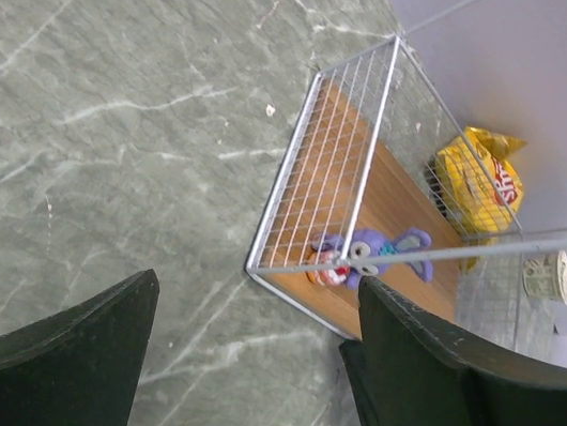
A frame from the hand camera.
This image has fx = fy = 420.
the camera and the spot at 309,197 less than 19 inches apart? True or false? -> True
I'd like the distance from the camera to the spot at 488,215. -> 20.6 inches
which is nearer, the spot at 499,329 or the spot at 73,142 -> The spot at 73,142
So how far away from us is the spot at 25,56 in this picture? -> 8.2 inches
Which is the more distant of the spot at 440,58 and the spot at 274,273? -> The spot at 440,58
Between the spot at 25,56 and the spot at 274,273, how far is it? -> 7.2 inches
